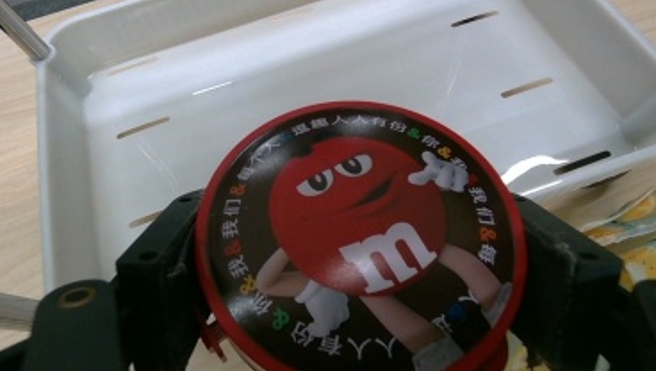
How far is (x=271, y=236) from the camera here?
3.04 inches

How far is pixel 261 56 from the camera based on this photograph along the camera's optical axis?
26.2cm

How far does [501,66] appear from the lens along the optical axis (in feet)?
0.816

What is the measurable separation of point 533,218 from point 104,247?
0.210 meters

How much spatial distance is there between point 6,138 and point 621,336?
375mm

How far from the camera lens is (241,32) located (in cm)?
27.1

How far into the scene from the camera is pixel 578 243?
0.074m

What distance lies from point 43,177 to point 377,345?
193 millimetres

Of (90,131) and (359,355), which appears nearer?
(359,355)

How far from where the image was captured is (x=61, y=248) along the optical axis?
0.178 meters

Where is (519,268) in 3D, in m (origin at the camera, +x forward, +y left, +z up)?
(0.075, -0.037, -0.016)

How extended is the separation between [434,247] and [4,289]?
0.925 ft

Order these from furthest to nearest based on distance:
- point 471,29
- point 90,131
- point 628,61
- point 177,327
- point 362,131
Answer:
point 471,29, point 90,131, point 628,61, point 362,131, point 177,327

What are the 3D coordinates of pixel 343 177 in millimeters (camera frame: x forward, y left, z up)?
(85, -3, 2)

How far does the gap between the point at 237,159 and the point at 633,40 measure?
0.229 metres

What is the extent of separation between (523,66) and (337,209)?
0.222 meters

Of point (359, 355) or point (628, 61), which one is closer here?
point (359, 355)

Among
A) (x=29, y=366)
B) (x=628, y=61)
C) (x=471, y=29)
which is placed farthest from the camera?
(x=471, y=29)

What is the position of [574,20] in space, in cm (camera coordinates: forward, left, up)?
(23.7, -14.9, 10.0)

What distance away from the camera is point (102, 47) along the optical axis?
252 millimetres

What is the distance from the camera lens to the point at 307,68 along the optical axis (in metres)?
0.257

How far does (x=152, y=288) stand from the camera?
0.218ft

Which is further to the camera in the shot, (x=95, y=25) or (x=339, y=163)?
(x=95, y=25)
